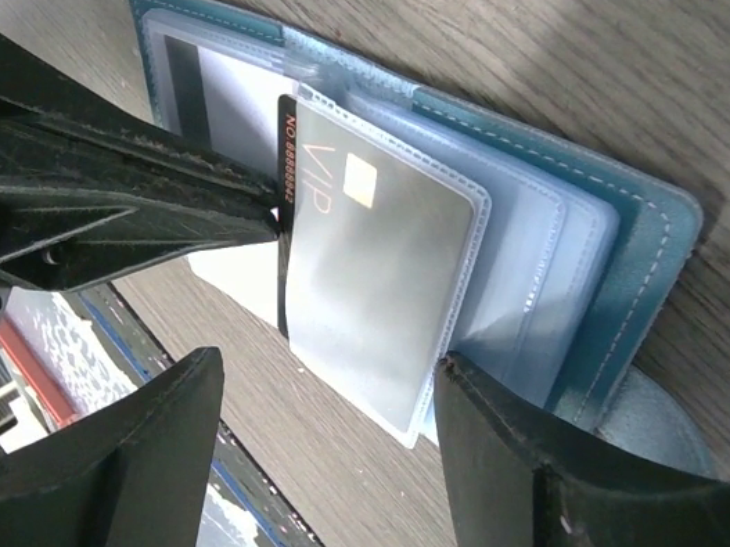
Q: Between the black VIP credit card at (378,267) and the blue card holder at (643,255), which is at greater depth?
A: the black VIP credit card
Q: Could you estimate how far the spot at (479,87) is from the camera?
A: 11.7 centimetres
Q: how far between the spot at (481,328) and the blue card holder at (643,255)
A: 4.0 centimetres
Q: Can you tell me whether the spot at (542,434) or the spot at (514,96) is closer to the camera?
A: the spot at (542,434)
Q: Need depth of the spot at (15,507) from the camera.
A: 5.2 centimetres
